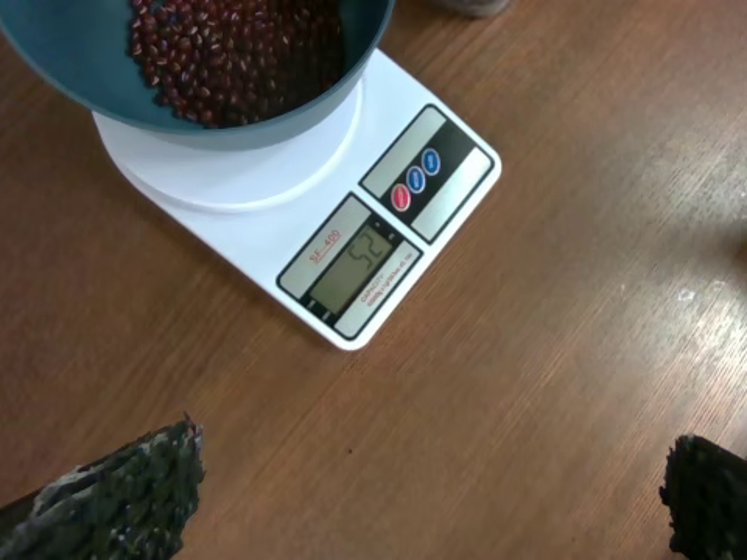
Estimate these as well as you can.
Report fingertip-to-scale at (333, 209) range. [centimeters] It's 21.7 cm.
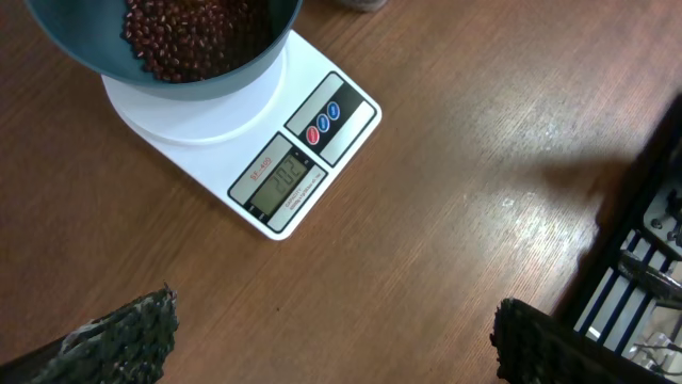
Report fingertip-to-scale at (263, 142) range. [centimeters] It's 21.7 cm.
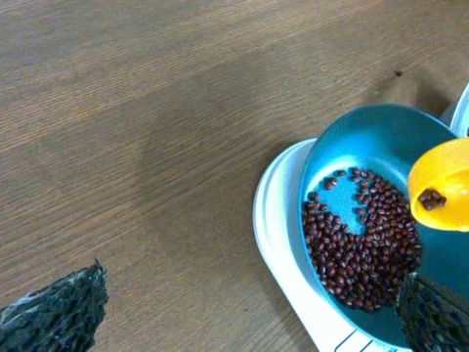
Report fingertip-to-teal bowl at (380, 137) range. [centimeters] It's 21.4 cm.
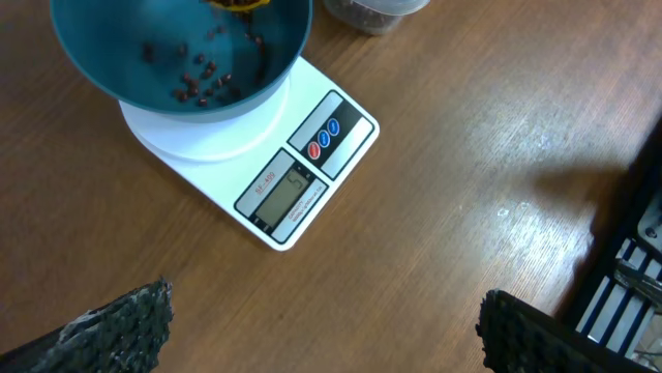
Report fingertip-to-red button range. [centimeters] It's 22.3 cm.
